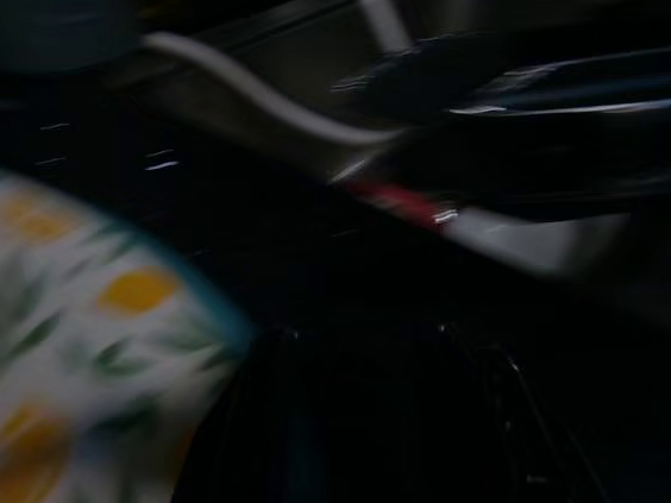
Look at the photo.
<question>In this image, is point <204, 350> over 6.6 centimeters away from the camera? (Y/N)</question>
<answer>Y</answer>
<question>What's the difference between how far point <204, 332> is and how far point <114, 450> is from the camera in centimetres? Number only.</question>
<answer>2.5</answer>
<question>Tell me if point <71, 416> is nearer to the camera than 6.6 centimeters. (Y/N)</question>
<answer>N</answer>
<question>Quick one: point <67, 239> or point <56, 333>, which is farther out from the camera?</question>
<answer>point <67, 239></answer>
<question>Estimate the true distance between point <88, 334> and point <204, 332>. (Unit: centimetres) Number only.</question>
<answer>2.8</answer>
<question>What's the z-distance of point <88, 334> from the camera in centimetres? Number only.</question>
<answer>12.0</answer>
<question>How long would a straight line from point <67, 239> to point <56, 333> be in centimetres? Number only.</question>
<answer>3.8</answer>
